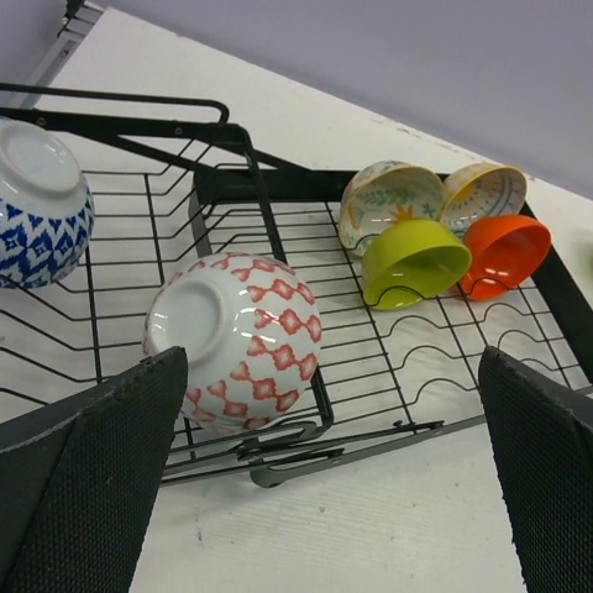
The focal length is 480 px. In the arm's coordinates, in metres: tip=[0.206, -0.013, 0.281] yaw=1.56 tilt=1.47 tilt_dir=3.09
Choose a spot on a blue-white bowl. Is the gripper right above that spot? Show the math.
Blue-white bowl: at (20, 194)
Going straight down, the gripper lands at: (207, 531)
Gap right in the picture ≈ -0.144 m
Gap up in the picture ≈ 0.132 m
Picture right, in the arm's axes = (cos(yaw), sin(yaw)) = (cos(1.56), sin(1.56)) = (0.011, 1.000)
Picture up, in the arm's axes = (-sin(yaw), cos(yaw)) = (-1.000, 0.011)
Move = gap right × picture right + gap up × picture up = -0.144 × (0.011, 1.000) + 0.132 × (-1.000, 0.011) = (-0.134, -0.143) m
Target = tip + move = (0.206, -0.013) + (-0.134, -0.143) = (0.072, -0.156) m
Length of the move = √((-0.134)² + (-0.143)²) = 0.196 m
Lined up (within 0.02 m)? 0.196 ≥ 0.02, so no
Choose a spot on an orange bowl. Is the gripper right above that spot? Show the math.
Orange bowl: at (509, 246)
Going straight down, the gripper lands at: (207, 531)
Gap right in the picture ≈ 0.273 m
Gap up in the picture ≈ 0.296 m
Picture right, in the arm's axes = (cos(yaw), sin(yaw)) = (cos(1.56), sin(1.56)) = (0.011, 1.000)
Picture up, in the arm's axes = (-sin(yaw), cos(yaw)) = (-1.000, 0.011)
Move = gap right × picture right + gap up × picture up = 0.273 × (0.011, 1.000) + 0.296 × (-1.000, 0.011) = (-0.293, 0.276) m
Target = tip + move = (0.206, -0.013) + (-0.293, 0.276) = (-0.087, 0.263) m
Length of the move = √((-0.293)² + 0.276²) = 0.403 m
Lined up (within 0.02 m)? 0.403 ≥ 0.02, so no
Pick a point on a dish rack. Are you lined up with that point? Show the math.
Dish rack: at (368, 394)
Going straight down, the gripper lands at: (207, 531)
Gap right in the picture ≈ 0.123 m
Gap up in the picture ≈ 0.119 m
Picture right, in the arm's axes = (cos(yaw), sin(yaw)) = (cos(1.56), sin(1.56)) = (0.011, 1.000)
Picture up, in the arm's axes = (-sin(yaw), cos(yaw)) = (-1.000, 0.011)
Move = gap right × picture right + gap up × picture up = 0.123 × (0.011, 1.000) + 0.119 × (-1.000, 0.011) = (-0.118, 0.124) m
Target = tip + move = (0.206, -0.013) + (-0.118, 0.124) = (0.088, 0.111) m
Length of the move = √((-0.118)² + 0.124²) = 0.171 m
Lined up (within 0.02 m)? 0.171 ≥ 0.02, so no
